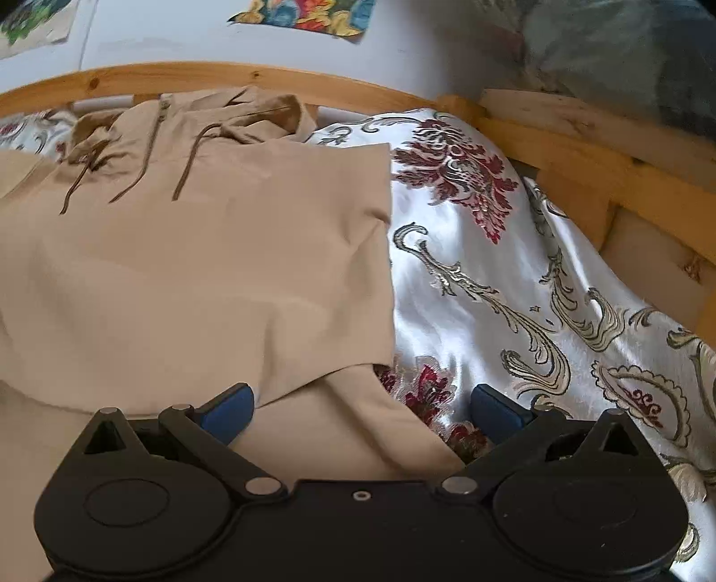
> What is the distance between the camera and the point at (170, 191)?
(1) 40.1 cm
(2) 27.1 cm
(2)
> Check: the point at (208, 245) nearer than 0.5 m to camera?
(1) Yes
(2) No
(1)
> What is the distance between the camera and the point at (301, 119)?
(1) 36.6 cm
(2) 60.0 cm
(1)
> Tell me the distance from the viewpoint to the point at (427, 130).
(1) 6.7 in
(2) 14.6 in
(2)
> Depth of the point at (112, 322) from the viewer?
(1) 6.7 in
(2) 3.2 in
(1)
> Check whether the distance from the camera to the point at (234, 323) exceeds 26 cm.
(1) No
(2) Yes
(1)
